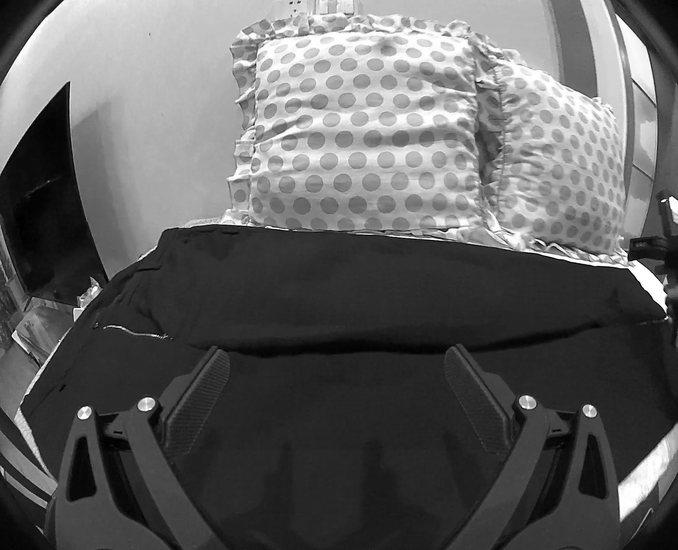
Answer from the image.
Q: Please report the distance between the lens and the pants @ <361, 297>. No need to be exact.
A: 10 inches
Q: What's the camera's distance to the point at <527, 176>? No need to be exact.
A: 14 inches
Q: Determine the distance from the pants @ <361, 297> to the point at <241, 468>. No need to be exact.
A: 7 inches
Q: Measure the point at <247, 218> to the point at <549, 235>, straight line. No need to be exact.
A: 23 inches
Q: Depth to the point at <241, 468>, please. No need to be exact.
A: 5 inches
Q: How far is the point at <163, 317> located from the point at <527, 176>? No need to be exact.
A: 24 inches
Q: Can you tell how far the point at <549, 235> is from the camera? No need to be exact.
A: 15 inches
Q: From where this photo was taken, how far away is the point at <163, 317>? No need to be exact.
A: 10 inches
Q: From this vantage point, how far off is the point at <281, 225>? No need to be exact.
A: 18 inches
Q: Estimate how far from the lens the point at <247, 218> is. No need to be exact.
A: 19 inches
